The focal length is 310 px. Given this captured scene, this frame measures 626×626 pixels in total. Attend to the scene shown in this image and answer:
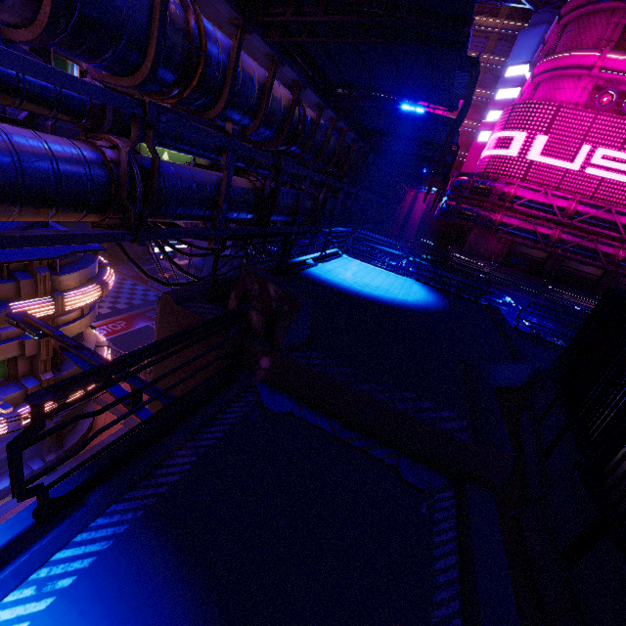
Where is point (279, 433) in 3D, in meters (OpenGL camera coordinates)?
(-0.46, -1.63, -4.23)

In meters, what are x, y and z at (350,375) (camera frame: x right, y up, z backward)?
(0.59, -0.97, -4.88)

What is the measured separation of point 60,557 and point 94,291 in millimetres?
13544

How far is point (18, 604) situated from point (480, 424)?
5.06m

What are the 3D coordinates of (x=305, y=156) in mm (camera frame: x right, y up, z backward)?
(-294, 6262, -12562)

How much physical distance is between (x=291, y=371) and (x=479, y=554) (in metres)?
3.07

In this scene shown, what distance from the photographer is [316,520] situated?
3.28 metres

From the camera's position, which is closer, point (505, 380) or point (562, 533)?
point (562, 533)

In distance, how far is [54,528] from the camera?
2475 millimetres

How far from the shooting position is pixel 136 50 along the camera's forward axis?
5.12 m

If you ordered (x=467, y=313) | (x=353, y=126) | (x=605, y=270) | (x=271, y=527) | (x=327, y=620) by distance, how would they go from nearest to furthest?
1. (x=327, y=620)
2. (x=271, y=527)
3. (x=467, y=313)
4. (x=353, y=126)
5. (x=605, y=270)

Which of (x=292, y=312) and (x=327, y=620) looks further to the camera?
(x=292, y=312)

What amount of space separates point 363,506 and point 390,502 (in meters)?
0.39

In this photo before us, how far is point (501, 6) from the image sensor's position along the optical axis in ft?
162

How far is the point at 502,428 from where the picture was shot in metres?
4.47

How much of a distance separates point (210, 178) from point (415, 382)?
22.8ft

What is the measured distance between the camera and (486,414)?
472 cm

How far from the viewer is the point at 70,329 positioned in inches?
535

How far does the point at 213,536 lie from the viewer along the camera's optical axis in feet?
9.43

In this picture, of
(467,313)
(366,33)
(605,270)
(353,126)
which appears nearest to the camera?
(366,33)

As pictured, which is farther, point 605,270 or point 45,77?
point 605,270

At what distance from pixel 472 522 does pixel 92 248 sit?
10245mm

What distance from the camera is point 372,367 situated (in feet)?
17.4
